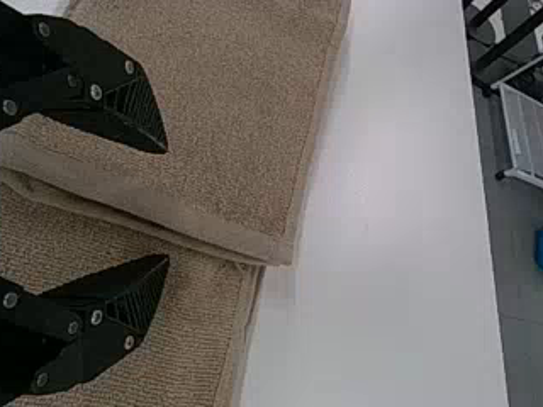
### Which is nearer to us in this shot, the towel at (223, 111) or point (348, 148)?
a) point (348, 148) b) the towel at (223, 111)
b

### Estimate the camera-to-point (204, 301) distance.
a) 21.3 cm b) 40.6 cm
a

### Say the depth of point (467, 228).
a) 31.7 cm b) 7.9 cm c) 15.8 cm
a

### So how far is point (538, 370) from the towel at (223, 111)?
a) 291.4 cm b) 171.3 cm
b

